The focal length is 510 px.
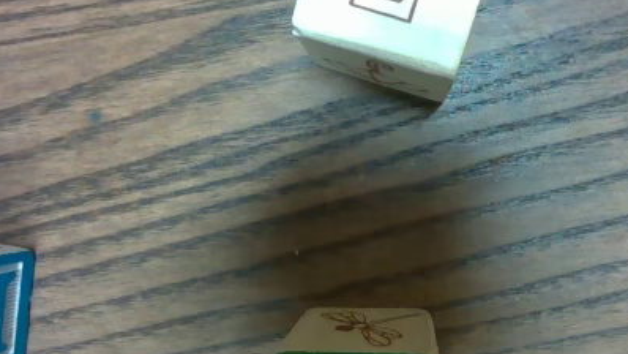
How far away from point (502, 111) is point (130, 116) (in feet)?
0.287

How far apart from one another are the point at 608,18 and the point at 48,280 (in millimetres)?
145

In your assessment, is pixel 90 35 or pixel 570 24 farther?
pixel 90 35

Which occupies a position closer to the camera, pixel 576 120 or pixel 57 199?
pixel 576 120

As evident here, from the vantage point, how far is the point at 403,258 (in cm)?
11.6

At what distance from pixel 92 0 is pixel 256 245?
71 mm

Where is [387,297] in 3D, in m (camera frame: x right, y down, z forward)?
(0.017, 0.028, 0.117)

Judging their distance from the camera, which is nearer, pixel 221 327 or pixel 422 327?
pixel 422 327

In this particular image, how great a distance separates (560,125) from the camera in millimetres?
110

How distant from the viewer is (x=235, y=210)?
0.123 metres

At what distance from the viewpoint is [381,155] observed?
11.7cm

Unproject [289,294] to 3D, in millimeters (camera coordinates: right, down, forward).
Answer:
(-5, 28, 121)

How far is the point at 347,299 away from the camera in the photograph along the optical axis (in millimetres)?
118

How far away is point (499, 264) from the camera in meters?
0.112

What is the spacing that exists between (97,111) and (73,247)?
0.110 ft

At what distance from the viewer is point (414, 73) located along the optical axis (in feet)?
0.301

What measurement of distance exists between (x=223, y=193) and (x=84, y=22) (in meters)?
0.053

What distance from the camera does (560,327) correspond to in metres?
0.109

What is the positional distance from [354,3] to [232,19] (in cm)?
4.4

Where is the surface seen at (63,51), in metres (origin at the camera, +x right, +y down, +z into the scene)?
(-0.060, -0.030, 0.131)

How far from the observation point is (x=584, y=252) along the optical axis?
10.9cm
